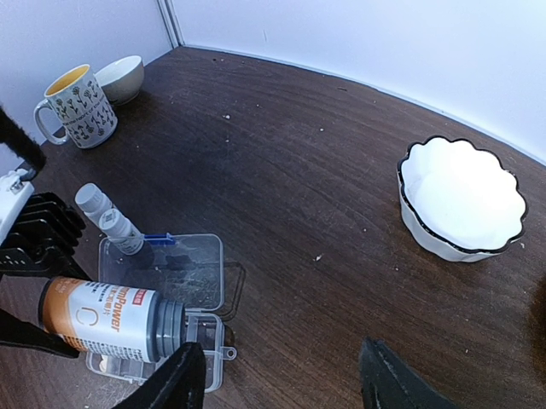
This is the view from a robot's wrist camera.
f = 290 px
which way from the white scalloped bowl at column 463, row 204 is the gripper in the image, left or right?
left
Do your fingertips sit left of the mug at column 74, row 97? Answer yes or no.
no
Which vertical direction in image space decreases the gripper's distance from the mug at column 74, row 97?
up
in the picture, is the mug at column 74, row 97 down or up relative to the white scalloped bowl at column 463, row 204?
up
